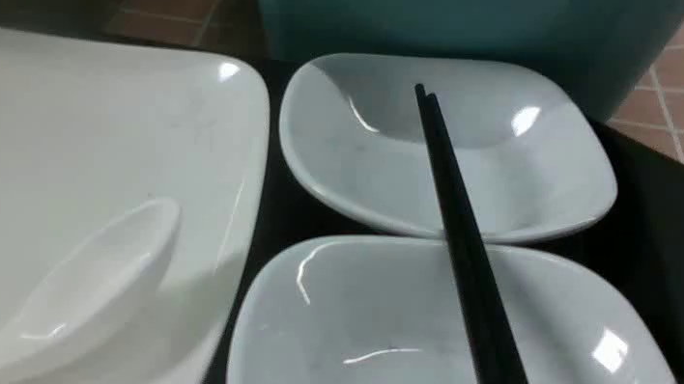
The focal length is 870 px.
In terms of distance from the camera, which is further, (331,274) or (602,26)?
(602,26)

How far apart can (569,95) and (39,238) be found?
0.251m

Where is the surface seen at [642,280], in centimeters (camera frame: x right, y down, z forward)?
(10.6, 3.1, 31.6)

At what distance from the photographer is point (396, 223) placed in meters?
0.306

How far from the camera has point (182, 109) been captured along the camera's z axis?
1.224ft

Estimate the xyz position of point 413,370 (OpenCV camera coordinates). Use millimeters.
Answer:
(24, 60, 291)

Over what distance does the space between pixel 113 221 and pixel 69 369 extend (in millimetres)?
68

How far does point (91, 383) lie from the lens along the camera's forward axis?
0.264 m

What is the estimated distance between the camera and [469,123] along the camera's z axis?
15.30 inches

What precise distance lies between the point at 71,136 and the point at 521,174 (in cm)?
18.5

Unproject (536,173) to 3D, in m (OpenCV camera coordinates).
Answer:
(0.079, -0.008, 0.361)

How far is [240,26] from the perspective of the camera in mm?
470

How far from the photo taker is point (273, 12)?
401 millimetres

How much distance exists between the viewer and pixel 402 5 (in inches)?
15.28

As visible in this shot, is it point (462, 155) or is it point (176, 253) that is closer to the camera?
point (176, 253)

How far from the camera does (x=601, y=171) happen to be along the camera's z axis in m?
0.345

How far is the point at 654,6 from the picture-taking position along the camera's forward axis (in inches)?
14.65

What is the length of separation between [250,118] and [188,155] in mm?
30

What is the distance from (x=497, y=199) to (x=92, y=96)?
177mm

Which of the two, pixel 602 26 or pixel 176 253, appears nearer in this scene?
pixel 176 253

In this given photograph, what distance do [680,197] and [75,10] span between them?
11.25 inches
